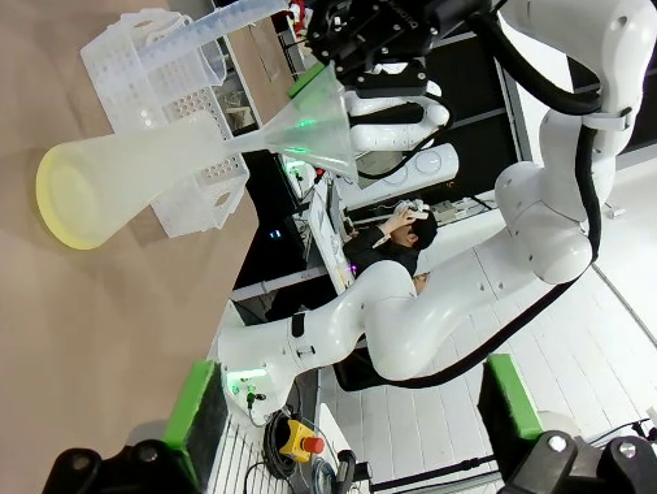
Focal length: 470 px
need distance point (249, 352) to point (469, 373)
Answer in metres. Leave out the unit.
2.71
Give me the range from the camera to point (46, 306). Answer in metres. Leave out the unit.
0.34
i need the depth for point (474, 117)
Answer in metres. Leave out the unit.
4.52
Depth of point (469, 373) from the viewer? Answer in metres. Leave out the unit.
3.21
